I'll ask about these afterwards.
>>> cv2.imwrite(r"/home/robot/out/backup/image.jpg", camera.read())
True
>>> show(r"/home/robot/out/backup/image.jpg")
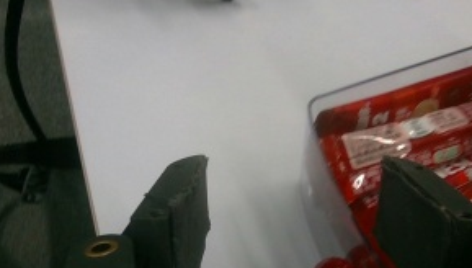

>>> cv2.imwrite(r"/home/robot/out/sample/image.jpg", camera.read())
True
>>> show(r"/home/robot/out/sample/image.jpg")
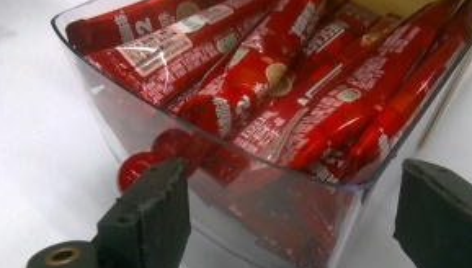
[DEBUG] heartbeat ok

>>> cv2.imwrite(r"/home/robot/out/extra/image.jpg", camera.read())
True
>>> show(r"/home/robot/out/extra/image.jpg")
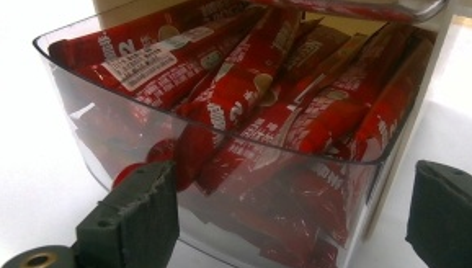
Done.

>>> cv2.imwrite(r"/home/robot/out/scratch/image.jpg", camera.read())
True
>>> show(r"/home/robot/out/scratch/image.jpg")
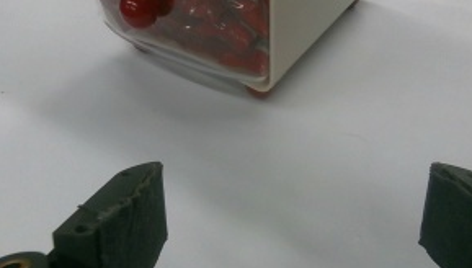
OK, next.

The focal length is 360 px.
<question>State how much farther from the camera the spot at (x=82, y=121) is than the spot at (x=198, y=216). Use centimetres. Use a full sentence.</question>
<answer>Subtracting the depth of the spot at (x=198, y=216) from that of the spot at (x=82, y=121) gives 5.0 centimeters.</answer>
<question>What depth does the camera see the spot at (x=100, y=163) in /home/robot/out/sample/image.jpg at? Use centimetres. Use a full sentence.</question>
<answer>Relative to the camera, the spot at (x=100, y=163) in /home/robot/out/sample/image.jpg sits at a depth of 18.5 centimeters.</answer>
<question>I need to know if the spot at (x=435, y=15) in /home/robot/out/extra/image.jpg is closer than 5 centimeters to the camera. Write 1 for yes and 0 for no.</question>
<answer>0</answer>
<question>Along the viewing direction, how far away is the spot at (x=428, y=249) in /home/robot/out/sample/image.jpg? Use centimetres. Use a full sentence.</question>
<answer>The picture puts the spot at (x=428, y=249) in /home/robot/out/sample/image.jpg at a depth of 7.8 centimeters.</answer>
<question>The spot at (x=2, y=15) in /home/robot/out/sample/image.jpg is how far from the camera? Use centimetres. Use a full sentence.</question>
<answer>The spot at (x=2, y=15) in /home/robot/out/sample/image.jpg is at a depth of 30.2 centimeters.</answer>
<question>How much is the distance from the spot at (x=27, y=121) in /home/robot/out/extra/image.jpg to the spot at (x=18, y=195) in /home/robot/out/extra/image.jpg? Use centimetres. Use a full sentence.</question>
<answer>The vector from the spot at (x=27, y=121) in /home/robot/out/extra/image.jpg to the spot at (x=18, y=195) in /home/robot/out/extra/image.jpg has a length of 6.7 centimeters.</answer>
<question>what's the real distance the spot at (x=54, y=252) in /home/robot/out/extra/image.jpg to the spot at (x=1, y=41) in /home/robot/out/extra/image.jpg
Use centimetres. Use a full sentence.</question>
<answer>The distance of the spot at (x=54, y=252) in /home/robot/out/extra/image.jpg from the spot at (x=1, y=41) in /home/robot/out/extra/image.jpg is about 33.0 centimeters.</answer>
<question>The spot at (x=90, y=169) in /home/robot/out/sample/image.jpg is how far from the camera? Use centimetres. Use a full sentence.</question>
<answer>In camera coordinates, the spot at (x=90, y=169) in /home/robot/out/sample/image.jpg has a depth of 18.3 centimeters.</answer>
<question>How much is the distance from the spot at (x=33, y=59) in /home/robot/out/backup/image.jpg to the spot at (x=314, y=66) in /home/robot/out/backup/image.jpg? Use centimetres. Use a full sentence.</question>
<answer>The estimated distance from the spot at (x=314, y=66) in /home/robot/out/backup/image.jpg to the spot at (x=33, y=59) in /home/robot/out/backup/image.jpg is 113.2 centimeters.</answer>
